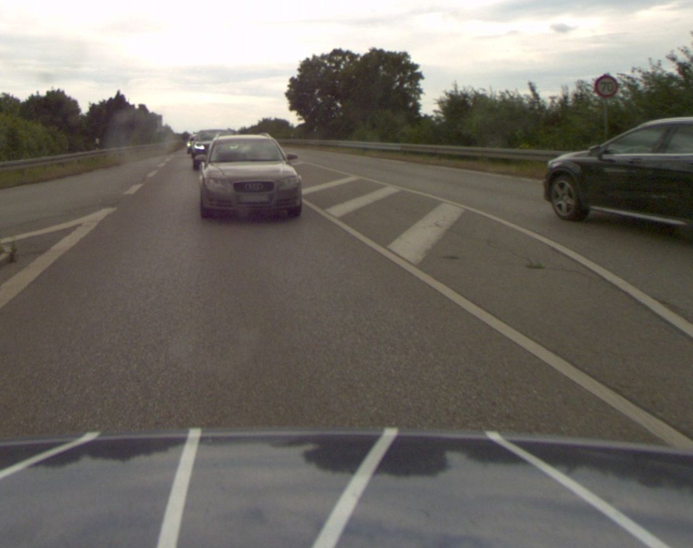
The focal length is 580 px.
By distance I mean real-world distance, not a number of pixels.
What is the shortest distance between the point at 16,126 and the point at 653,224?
122ft

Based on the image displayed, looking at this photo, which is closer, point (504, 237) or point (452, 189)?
point (504, 237)

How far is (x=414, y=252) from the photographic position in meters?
7.97

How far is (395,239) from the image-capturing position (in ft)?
29.0

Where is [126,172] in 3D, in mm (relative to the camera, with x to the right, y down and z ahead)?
(-8938, -3914, 22335)

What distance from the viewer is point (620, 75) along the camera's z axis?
1870 centimetres

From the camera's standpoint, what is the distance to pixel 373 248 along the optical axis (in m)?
8.18

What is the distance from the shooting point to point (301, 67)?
188ft

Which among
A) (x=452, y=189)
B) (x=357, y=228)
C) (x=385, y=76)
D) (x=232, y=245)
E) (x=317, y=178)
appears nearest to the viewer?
(x=232, y=245)

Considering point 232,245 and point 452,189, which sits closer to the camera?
point 232,245

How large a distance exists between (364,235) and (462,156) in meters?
18.3

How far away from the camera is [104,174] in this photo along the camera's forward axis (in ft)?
69.8

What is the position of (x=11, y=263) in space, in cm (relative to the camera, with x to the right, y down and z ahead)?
(-394, -2, 630)

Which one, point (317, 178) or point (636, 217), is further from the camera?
point (317, 178)

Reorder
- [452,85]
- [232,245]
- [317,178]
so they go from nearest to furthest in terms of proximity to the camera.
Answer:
1. [232,245]
2. [317,178]
3. [452,85]

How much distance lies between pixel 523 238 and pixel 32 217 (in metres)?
8.66

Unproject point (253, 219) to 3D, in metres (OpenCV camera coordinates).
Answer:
(-1.68, -0.92, 10.42)

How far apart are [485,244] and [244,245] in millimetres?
3240

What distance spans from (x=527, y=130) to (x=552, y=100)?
147 cm

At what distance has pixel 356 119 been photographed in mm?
50226

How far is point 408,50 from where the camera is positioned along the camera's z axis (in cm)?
5093

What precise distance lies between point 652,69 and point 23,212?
15.4 m

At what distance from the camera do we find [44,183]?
17940 mm
